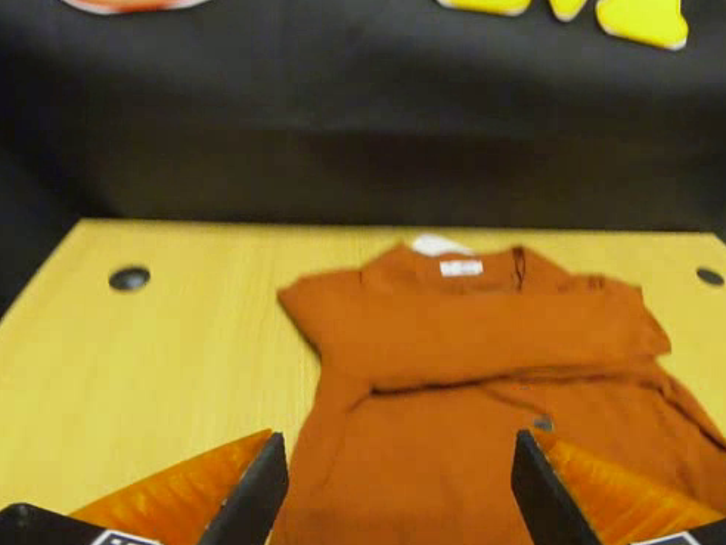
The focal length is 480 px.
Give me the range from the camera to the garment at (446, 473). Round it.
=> Close to 30 cm.
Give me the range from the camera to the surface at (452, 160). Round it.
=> Close to 52 cm.
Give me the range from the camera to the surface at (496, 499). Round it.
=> Close to 28 cm.
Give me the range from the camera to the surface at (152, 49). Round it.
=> Close to 41 cm.
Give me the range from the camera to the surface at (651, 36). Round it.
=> Close to 40 cm.
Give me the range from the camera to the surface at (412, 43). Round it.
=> Close to 42 cm.
